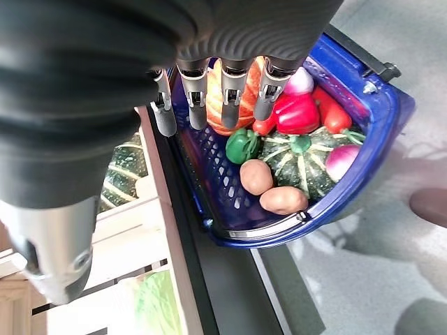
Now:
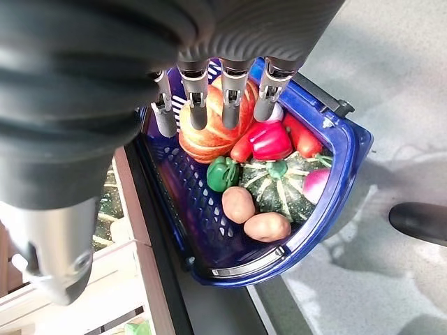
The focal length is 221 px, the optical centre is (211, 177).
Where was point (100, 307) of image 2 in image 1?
[120, 260]
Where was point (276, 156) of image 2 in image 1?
[301, 130]
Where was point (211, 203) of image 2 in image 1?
[229, 174]
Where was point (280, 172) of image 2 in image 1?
[303, 147]
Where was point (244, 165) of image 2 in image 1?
[265, 139]
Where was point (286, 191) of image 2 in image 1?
[306, 167]
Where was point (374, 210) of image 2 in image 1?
[395, 194]
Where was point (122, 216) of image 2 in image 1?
[146, 174]
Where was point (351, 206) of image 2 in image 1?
[371, 188]
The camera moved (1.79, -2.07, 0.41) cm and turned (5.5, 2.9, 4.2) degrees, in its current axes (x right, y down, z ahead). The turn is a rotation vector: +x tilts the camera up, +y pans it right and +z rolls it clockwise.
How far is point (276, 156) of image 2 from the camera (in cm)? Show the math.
Match in image 1: (301, 130)
Lens distortion: small
With the camera's turn undone = (301, 130) rotated by (-5.5, -2.9, -4.2) degrees = (284, 147)
Disparity in y = 147 - 156 = -9 px, too small to triangulate
Depth by eye ≈ 46.7 cm
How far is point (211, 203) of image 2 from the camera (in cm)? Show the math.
Match in image 1: (229, 174)
Lens distortion: small
With the camera's turn undone = (229, 174) rotated by (-5.5, -2.9, -4.2) degrees = (218, 194)
Disparity in y = 194 - 203 = -9 px, too small to triangulate
Depth by eye ≈ 52.7 cm
